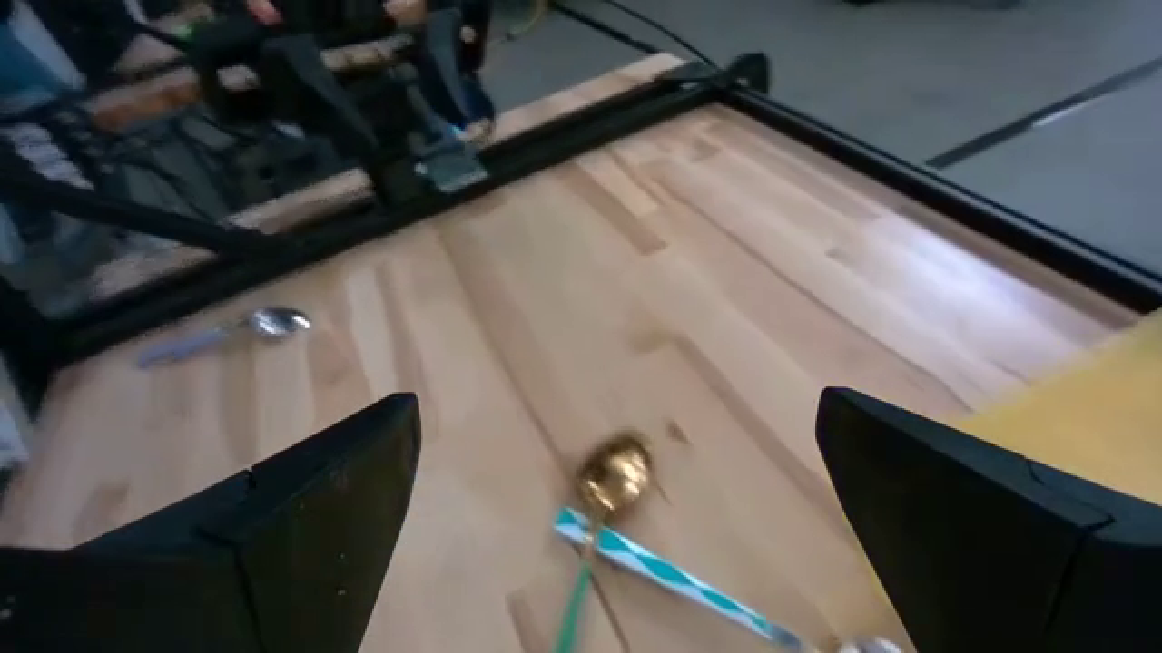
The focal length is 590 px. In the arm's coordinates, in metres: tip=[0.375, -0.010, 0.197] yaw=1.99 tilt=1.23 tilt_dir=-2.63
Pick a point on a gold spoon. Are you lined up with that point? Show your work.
Gold spoon: pixel (618, 476)
Spot straight below the gripper: below the image
Error right in the image ~ -0.038 m
Error up in the image ~ 0.130 m
Image right, in the arm's axes = (cos(yaw), sin(yaw)) = (cos(1.99), sin(1.99)) = (-0.407, 0.913)
Image up, in the arm's axes = (-sin(yaw), cos(yaw)) = (-0.913, -0.407)
Move = error right * image right + error up * image up = -0.038 * (-0.407, 0.913) + 0.130 * (-0.913, -0.407) = (-0.103, -0.088) m
Goal = tip + move = (0.375, -0.010) + (-0.103, -0.088) = (0.272, -0.098) m
Length of the move = sqrt((-0.103)**2 + (-0.088)**2) = 0.135 m
Lined up (within 0.02 m)? 0.135 >= 0.02, so no
